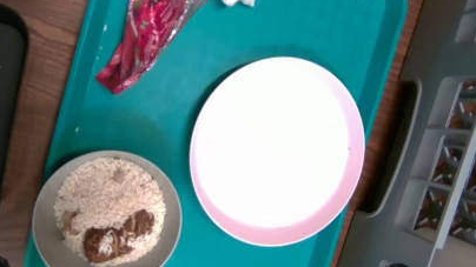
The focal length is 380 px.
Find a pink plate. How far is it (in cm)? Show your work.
Location: (276, 152)
Endpoints: (277, 58), (277, 245)
Apparent size = 245 - 58 = 187 px
Physical size ≈ 18.8 cm
Distance = focal length * physical size / apparent size = 380 * 18.8 / 187 = 38.2 cm
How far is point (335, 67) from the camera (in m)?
0.400
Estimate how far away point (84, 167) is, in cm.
33.9
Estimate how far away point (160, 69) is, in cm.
35.5
